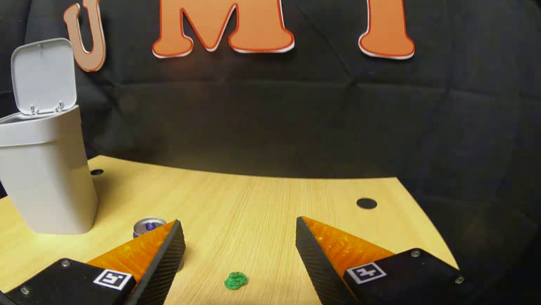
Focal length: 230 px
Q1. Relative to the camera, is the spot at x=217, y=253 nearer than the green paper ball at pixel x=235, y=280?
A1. nope

